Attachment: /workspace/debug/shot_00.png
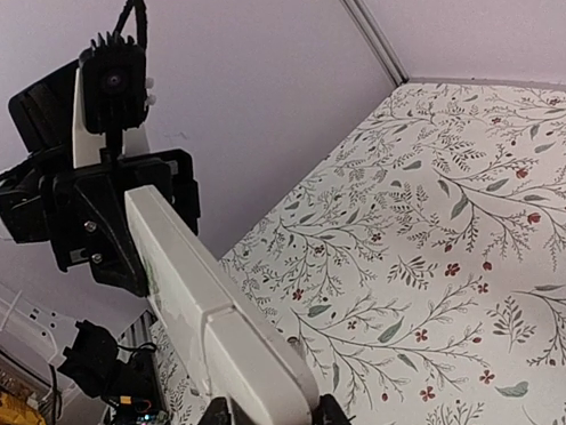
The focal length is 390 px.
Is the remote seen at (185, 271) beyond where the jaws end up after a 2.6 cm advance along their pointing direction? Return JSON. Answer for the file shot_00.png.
{"estimate": true}
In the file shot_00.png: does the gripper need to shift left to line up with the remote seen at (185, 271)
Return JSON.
{"estimate": true}
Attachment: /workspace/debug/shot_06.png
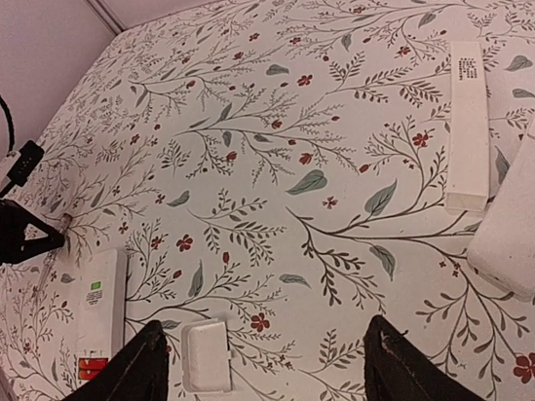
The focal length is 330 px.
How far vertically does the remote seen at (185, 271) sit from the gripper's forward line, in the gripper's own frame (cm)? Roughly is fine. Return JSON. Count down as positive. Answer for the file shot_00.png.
{"down_cm": -2}
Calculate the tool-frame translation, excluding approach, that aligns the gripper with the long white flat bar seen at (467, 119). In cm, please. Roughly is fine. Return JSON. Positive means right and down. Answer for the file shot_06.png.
{"right_cm": 15, "down_cm": -3}
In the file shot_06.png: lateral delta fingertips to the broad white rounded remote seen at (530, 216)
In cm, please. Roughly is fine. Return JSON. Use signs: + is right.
{"right_cm": 16}
